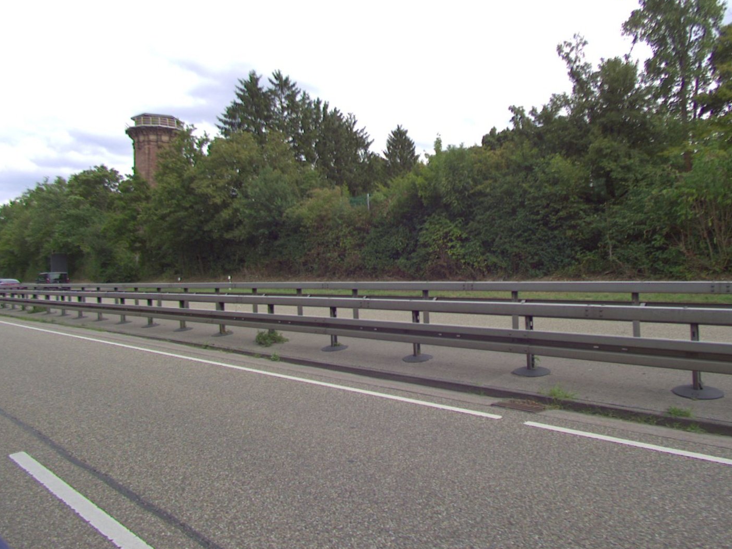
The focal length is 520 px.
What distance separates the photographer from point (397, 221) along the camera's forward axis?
3194cm

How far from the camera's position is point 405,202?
3063cm

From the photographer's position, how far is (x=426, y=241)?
29.4 m

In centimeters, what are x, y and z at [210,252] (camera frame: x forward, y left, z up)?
(4748, 1385, 193)

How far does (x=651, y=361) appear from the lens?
5618 mm

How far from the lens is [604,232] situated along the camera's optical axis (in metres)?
22.8

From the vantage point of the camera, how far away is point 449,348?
873cm

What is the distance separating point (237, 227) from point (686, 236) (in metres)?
35.0

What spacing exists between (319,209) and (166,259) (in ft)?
85.8

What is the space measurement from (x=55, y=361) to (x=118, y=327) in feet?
19.9

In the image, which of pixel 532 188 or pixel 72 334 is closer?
pixel 72 334

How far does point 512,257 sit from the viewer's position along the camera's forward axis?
25.7 meters

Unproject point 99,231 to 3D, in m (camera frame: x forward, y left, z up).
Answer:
(68.24, 33.80, 5.28)

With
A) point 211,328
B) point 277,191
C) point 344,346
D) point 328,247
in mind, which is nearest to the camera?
point 344,346

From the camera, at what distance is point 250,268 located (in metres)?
43.9

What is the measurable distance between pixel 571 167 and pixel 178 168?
34.9 meters

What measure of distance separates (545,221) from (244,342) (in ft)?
68.8

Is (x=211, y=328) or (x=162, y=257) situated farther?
(x=162, y=257)

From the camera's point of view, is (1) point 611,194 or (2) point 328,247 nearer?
(1) point 611,194

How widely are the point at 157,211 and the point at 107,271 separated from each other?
91.8 ft

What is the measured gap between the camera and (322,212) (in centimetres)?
3633

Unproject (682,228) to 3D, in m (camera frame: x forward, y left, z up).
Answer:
(21.14, -13.22, 1.84)

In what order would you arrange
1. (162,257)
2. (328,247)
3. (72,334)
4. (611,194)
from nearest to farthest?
(72,334) < (611,194) < (328,247) < (162,257)
